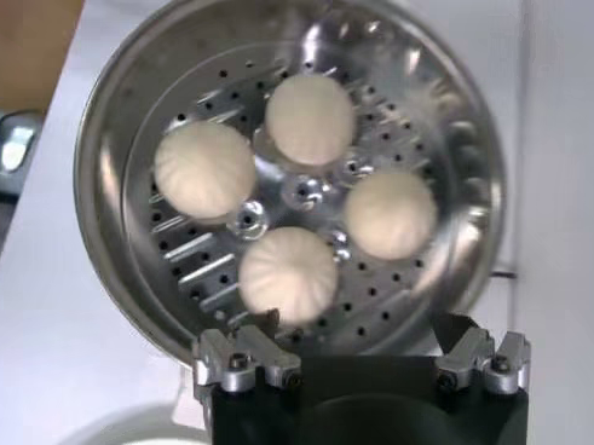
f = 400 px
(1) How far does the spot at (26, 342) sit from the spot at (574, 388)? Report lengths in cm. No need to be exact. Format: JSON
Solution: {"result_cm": 56}
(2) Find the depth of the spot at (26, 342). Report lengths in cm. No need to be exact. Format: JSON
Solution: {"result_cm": 44}
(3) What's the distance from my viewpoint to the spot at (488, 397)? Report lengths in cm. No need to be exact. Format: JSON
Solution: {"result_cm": 14}
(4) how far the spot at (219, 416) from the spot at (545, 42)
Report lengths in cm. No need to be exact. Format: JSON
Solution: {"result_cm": 64}
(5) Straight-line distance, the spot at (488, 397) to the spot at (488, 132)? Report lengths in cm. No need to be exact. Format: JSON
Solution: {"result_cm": 22}
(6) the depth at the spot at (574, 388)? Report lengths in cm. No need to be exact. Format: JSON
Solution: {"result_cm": 36}
